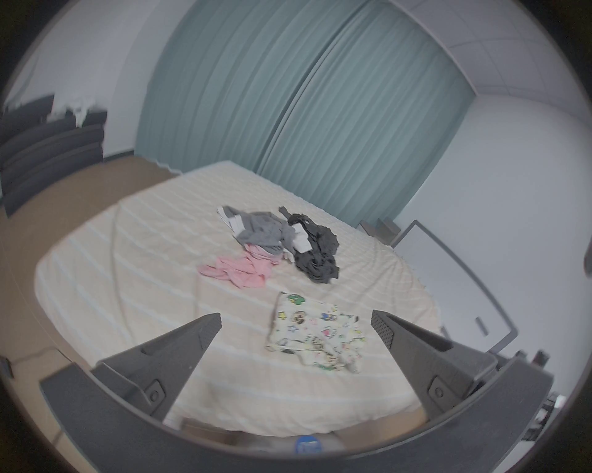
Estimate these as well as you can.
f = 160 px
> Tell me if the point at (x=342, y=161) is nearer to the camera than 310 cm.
yes
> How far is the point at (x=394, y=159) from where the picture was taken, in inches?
Depth: 58.3 in.
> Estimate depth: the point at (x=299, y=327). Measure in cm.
37.2 cm.
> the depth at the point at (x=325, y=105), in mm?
Estimated at 1213 mm.
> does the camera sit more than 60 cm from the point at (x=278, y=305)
no
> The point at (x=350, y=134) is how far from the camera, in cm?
It's roughly 135.7 cm from the lens.
